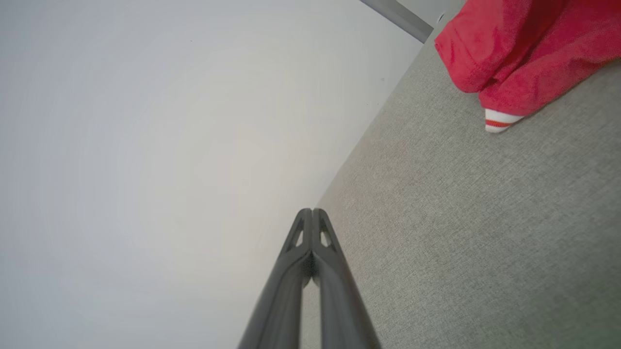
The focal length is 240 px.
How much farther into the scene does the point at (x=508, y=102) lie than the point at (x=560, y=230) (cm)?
about 2.1 cm
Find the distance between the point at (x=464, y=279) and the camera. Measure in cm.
about 16.0 cm
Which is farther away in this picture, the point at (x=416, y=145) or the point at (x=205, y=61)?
the point at (x=205, y=61)
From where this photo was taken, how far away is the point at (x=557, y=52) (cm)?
about 11.8 cm
